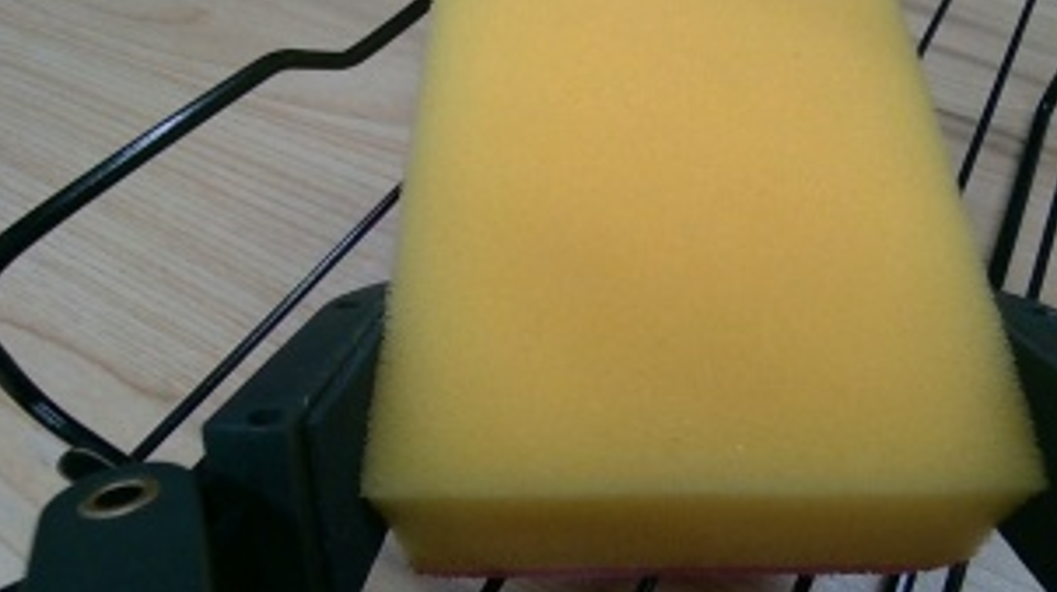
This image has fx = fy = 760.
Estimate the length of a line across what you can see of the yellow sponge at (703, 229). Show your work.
Actual size: about 6.1 cm
Opposite edges: (404, 229), (967, 229)
Size in the image = 967 - 404 = 563 px
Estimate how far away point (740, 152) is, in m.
0.086
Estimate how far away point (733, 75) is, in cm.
9.2
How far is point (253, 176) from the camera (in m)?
0.184
